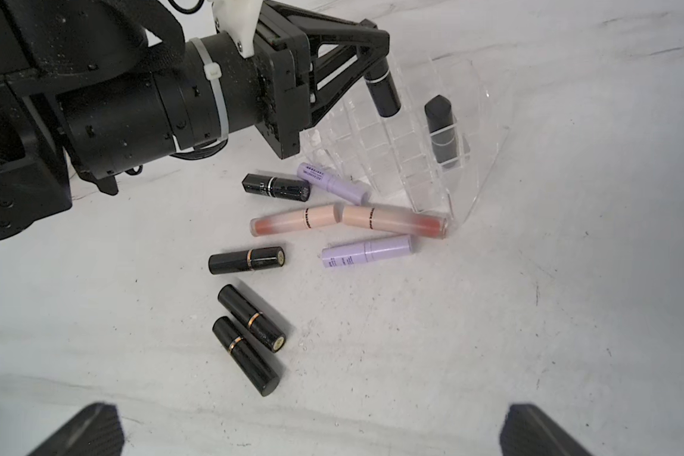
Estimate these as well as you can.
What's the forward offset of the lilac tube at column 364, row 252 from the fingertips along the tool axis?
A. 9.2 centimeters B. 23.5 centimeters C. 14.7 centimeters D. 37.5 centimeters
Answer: B. 23.5 centimeters
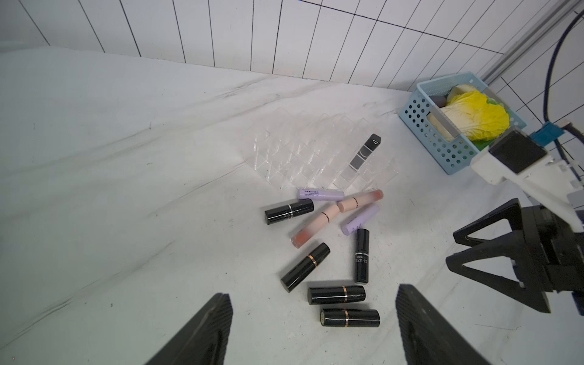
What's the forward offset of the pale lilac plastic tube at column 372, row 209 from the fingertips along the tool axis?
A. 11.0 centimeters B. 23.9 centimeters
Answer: B. 23.9 centimeters
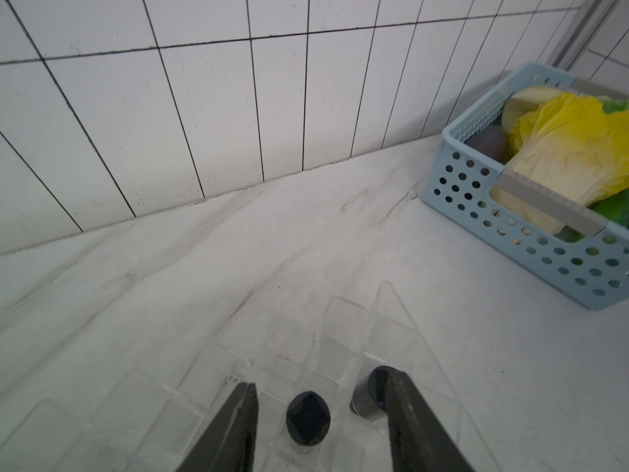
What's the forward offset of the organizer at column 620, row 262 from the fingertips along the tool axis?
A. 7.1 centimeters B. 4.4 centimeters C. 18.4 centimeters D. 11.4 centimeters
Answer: D. 11.4 centimeters
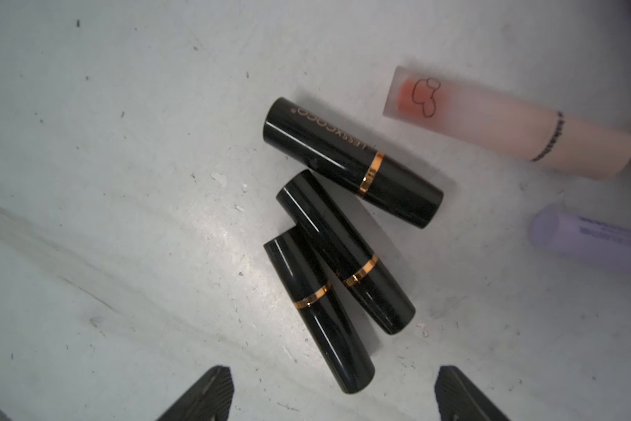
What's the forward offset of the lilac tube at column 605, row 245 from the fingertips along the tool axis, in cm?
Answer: 2.8 centimeters
